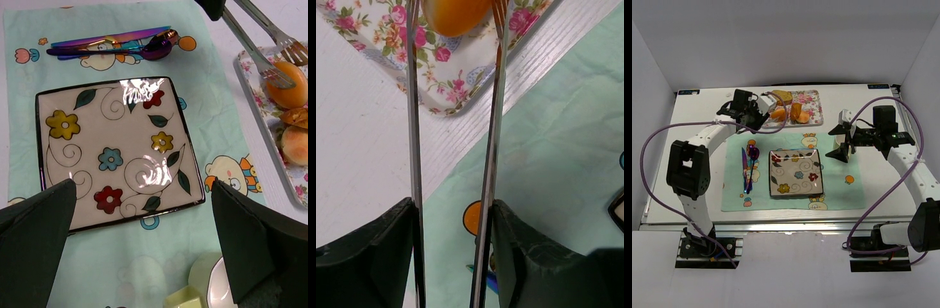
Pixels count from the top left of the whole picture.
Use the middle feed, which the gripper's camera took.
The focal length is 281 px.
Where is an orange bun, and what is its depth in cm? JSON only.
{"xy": [455, 14], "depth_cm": 19.0}
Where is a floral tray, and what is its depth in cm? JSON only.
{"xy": [384, 36], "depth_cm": 24.2}
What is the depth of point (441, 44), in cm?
23.1
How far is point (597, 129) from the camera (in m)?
0.21
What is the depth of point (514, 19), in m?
0.21
